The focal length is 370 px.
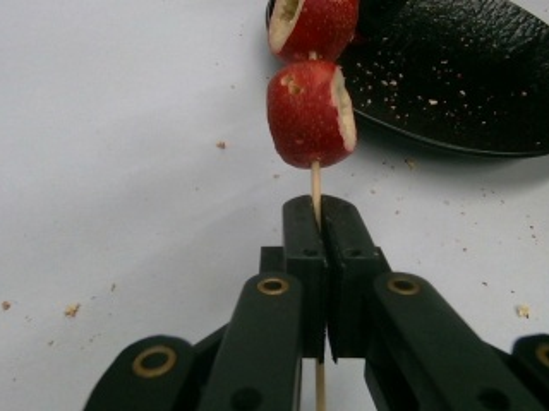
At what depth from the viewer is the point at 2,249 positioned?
0.140 meters

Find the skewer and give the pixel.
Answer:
(314,184)

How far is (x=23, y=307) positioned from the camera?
128mm

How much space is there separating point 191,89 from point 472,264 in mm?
167

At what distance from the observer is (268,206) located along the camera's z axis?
0.545 feet

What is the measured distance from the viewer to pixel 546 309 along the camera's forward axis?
0.498ft

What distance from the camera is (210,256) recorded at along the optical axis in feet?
0.487

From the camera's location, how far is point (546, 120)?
20.4 centimetres

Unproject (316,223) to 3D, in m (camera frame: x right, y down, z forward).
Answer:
(0.011, 0.005, 0.094)

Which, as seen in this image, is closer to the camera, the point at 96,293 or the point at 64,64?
the point at 96,293

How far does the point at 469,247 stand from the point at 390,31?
16.7cm

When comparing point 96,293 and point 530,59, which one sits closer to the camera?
point 96,293

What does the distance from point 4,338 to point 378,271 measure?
123 mm

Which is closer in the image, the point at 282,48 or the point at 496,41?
the point at 282,48

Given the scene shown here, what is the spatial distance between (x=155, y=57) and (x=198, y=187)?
10.3 centimetres

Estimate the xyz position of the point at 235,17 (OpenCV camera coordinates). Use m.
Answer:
(-0.027, -0.131, 0.258)

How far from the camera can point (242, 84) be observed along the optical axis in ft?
0.707

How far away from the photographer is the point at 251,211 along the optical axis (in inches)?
6.43
